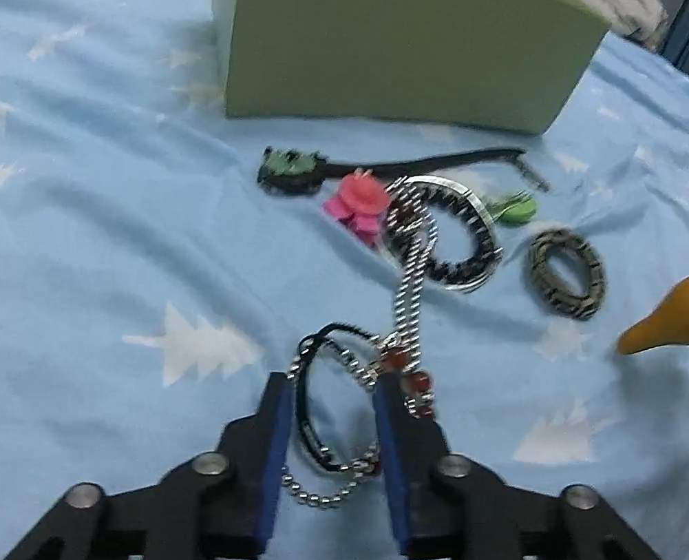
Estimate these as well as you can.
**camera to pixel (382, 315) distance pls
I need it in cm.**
16.0

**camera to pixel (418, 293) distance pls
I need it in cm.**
16.9

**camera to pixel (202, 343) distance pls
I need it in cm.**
13.4

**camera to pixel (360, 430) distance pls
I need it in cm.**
12.9

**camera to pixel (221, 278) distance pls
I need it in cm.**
14.9

